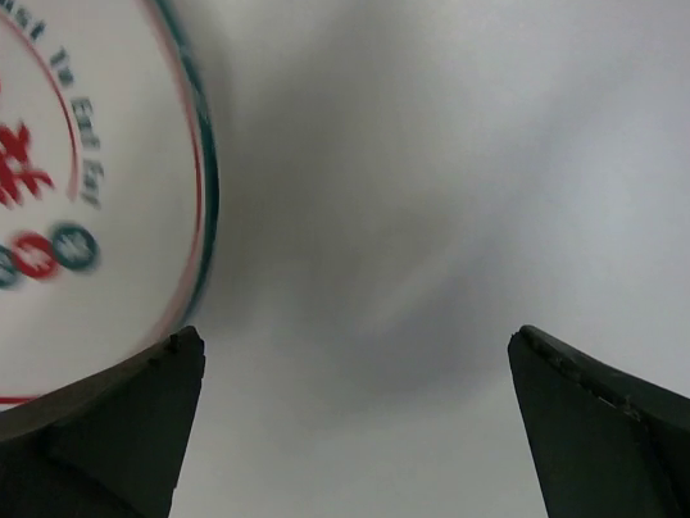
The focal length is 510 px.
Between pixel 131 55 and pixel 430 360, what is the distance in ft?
0.50

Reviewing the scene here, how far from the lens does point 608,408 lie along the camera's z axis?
87 millimetres

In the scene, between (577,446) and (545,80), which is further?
(545,80)

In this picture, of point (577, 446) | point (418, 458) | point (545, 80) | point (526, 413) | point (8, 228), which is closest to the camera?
point (577, 446)

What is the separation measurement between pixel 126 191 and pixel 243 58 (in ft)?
0.20

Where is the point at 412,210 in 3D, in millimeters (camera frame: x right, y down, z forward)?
(24, -17, 178)

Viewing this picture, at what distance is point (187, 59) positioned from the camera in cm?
15.9

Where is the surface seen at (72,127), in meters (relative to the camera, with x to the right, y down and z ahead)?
(-0.089, -0.043, 0.165)

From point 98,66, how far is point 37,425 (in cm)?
12.0

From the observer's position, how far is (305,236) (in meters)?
0.18

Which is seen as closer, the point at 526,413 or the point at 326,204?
the point at 526,413

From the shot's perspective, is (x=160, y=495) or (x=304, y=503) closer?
(x=160, y=495)

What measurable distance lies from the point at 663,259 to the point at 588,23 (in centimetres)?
9.0

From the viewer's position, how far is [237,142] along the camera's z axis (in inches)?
6.71

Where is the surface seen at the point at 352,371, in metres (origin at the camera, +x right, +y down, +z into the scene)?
(0.003, 0.047, 0.208)

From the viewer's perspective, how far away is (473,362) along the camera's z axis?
7.99 inches

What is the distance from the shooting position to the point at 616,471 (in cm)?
8.5

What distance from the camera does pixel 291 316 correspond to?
198 millimetres

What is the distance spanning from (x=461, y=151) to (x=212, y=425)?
0.16 m

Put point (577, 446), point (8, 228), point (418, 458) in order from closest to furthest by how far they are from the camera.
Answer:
1. point (577, 446)
2. point (8, 228)
3. point (418, 458)

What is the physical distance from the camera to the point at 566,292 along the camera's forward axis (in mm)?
188

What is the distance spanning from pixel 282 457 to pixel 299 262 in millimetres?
99

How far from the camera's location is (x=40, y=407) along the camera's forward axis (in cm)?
8.9
